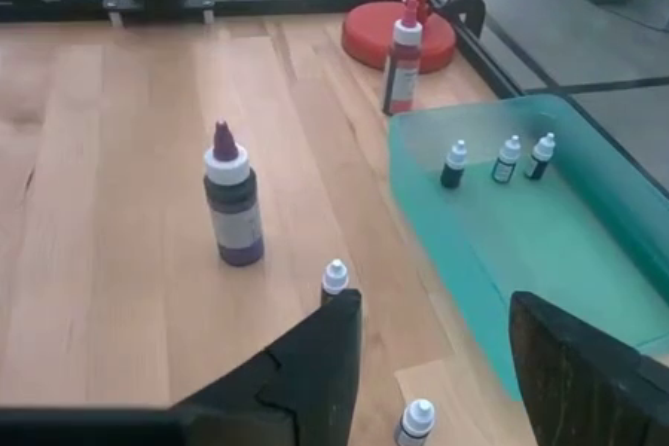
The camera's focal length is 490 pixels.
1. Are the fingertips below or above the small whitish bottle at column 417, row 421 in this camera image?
above
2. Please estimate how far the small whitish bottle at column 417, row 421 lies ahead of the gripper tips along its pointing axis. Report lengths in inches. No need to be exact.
5 inches
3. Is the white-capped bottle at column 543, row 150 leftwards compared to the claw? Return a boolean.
false
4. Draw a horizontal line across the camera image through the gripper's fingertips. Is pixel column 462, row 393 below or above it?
below
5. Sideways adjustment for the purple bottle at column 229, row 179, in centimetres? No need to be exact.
11 centimetres left
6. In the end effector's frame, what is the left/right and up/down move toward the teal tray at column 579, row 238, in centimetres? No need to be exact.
16 centimetres right, then 10 centimetres down
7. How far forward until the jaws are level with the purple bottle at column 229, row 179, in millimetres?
208 millimetres
